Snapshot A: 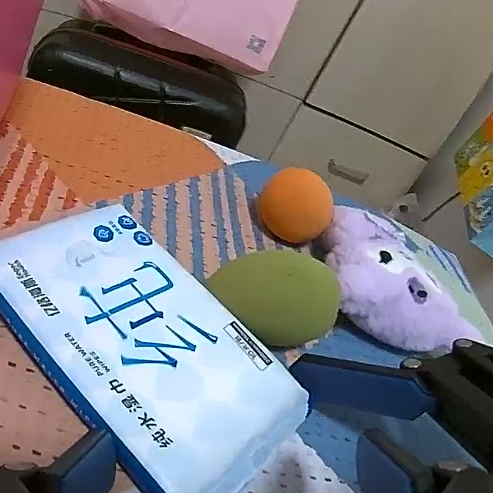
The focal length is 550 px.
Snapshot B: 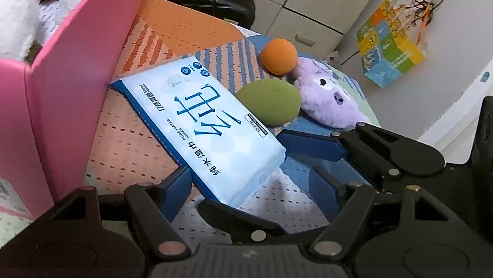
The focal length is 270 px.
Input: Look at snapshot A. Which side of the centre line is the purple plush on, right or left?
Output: Right
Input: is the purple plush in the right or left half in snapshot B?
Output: Right
